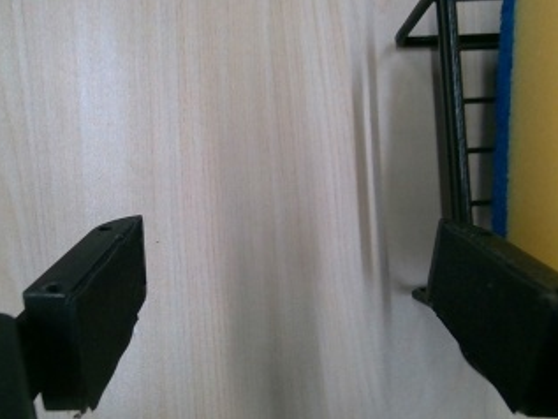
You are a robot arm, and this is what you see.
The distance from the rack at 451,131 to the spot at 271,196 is 2.8 in.
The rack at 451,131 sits 5.0 in from the camera.
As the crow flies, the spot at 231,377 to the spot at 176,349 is 1.0 in.
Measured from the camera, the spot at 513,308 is 2.7 in away.
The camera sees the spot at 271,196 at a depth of 6.3 in.
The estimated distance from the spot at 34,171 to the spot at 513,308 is 6.5 in.
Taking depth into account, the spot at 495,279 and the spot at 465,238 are 0.4 in apart.
